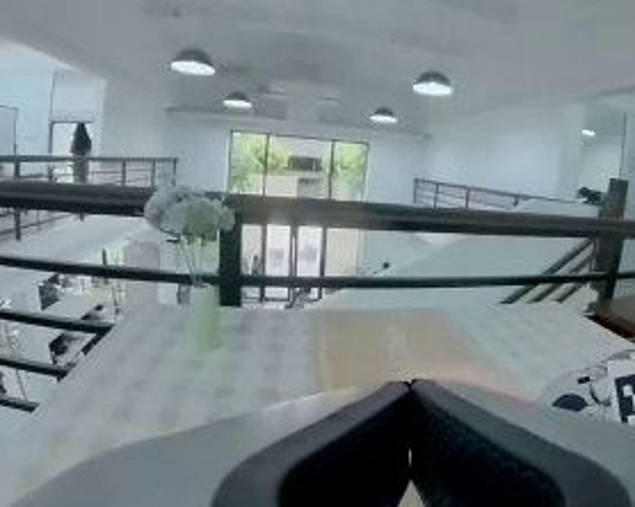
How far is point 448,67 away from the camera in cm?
412.2

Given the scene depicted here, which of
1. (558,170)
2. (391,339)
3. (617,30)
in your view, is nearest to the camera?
(391,339)

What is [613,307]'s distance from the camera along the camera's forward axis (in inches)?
38.40

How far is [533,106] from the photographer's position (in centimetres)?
315.5

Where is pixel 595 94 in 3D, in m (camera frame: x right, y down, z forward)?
(2.561, -1.485, 2.347)

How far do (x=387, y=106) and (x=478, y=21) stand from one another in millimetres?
1932

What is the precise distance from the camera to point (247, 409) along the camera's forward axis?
1.752 feet

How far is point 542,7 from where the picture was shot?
2638mm

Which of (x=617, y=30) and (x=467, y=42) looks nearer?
(x=617, y=30)

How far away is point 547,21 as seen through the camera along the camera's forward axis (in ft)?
8.689

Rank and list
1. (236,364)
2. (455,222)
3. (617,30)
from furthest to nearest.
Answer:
1. (617,30)
2. (455,222)
3. (236,364)

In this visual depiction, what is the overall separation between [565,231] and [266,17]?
428.9 cm

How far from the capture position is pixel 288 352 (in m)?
0.706

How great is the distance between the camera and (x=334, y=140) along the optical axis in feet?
17.263

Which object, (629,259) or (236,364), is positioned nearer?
(236,364)

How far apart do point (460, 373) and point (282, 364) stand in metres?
0.337

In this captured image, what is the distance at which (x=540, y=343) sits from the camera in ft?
2.313

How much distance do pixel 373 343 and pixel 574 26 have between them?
377.6cm

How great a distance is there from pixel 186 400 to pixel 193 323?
0.169 m

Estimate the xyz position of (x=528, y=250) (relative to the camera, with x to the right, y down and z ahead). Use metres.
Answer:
(1.529, 0.007, 2.223)

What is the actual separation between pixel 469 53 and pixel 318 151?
2710 mm

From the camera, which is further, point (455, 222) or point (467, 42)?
point (467, 42)

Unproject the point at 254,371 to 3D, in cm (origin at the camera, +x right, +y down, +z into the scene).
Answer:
(-11.7, 21.2, 63.7)
